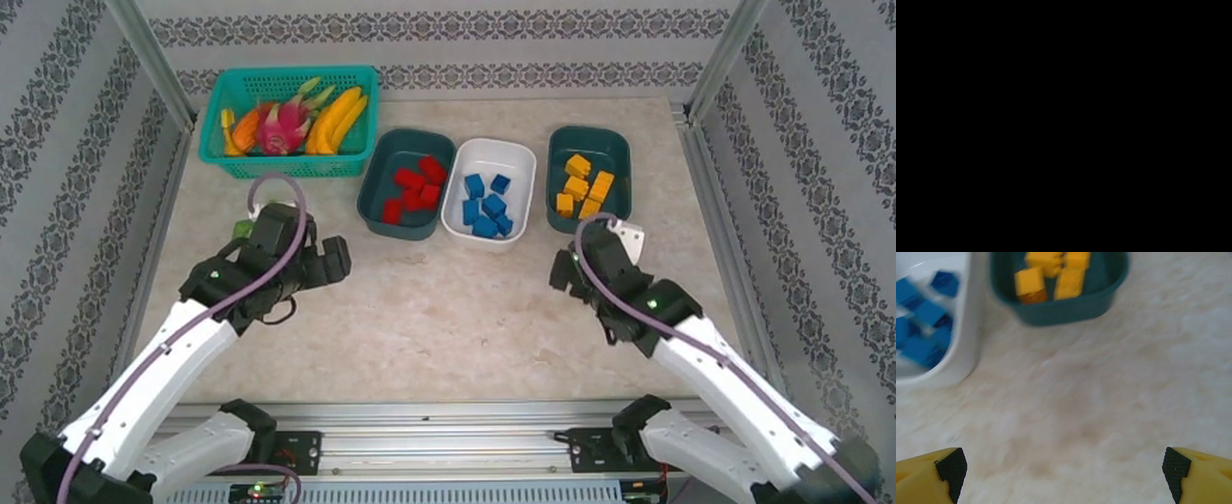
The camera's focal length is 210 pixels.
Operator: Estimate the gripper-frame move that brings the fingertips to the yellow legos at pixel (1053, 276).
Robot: left: 1.5 cm / up: 7.9 cm / forward: 27.2 cm
